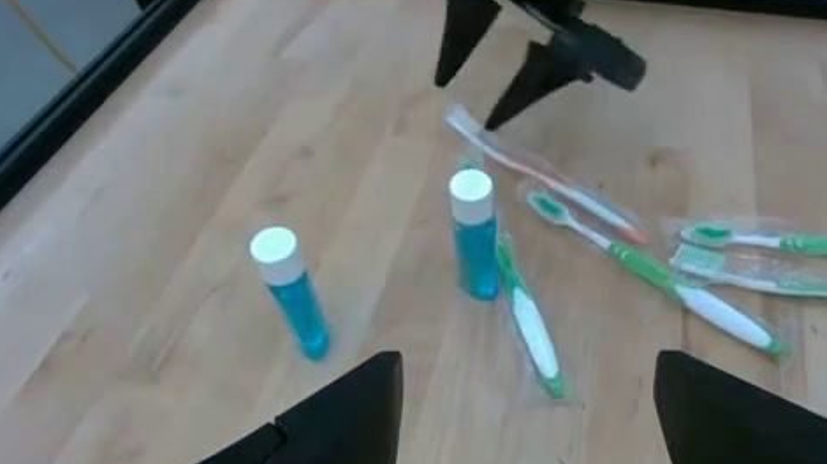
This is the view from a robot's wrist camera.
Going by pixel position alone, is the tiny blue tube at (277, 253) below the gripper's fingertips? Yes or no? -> no
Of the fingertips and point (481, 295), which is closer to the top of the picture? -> point (481, 295)
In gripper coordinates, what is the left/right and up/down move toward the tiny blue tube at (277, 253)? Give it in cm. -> left 10.5 centimetres; down 3.0 centimetres
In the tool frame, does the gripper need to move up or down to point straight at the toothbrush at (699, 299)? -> down
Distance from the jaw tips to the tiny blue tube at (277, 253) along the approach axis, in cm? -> about 16.2 centimetres
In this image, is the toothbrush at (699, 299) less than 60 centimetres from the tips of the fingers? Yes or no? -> yes
